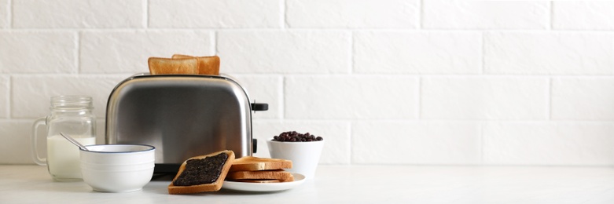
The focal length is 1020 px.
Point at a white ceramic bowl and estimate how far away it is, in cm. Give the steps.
Pixel: (117, 166)
Edges: (81, 168), (154, 165)
Apparent size = √((154 − 81)² + (168 − 165)²) = 73 px
Actual size ≈ 11.9 cm
Depth = focal length × actual size / apparent size = 1020 × 11.9 / 73 = 166.3 cm
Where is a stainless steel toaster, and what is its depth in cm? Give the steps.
Pixel: (181, 116)
Edges: (107, 113), (267, 108)
Apparent size = √((267 − 107)² + (113 − 108)²) = 160 px
Actual size ≈ 27.7 cm
Depth = focal length × actual size / apparent size = 1020 × 27.7 / 160 = 176.6 cm
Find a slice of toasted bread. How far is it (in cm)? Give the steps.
Pixel: (259, 175)
Edges: (226, 176), (292, 175)
Apparent size = √((292 − 226)² + (176 − 175)²) = 66 px
Actual size ≈ 10.7 cm
Depth = focal length × actual size / apparent size = 1020 × 10.7 / 66 = 165.4 cm
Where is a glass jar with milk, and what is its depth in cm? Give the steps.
Pixel: (70, 125)
Edges: (54, 179), (75, 96)
Apparent size = √((75 − 54)² + (179 − 96)²) = 86 px
Actual size ≈ 15.5 cm
Depth = focal length × actual size / apparent size = 1020 × 15.5 / 86 = 183.8 cm
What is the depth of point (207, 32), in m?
2.041
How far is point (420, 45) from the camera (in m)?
2.049
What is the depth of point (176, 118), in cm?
175.0
